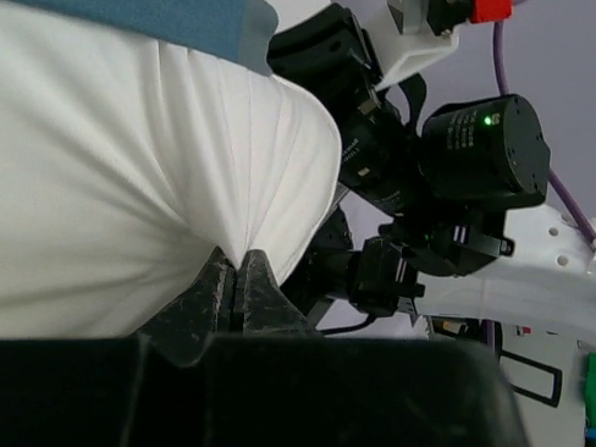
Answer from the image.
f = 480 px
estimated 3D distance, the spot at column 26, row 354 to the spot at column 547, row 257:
391 millimetres
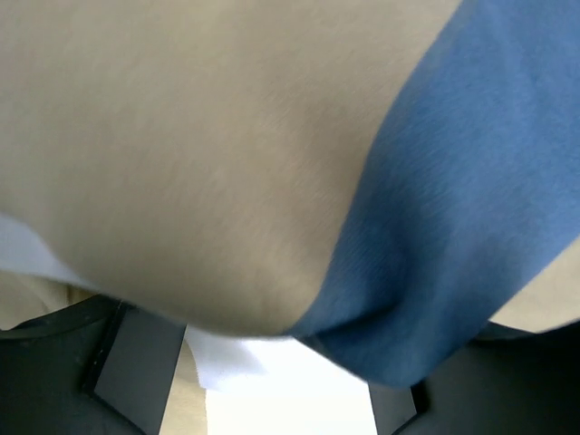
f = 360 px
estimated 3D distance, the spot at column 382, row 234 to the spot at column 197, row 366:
123 millimetres
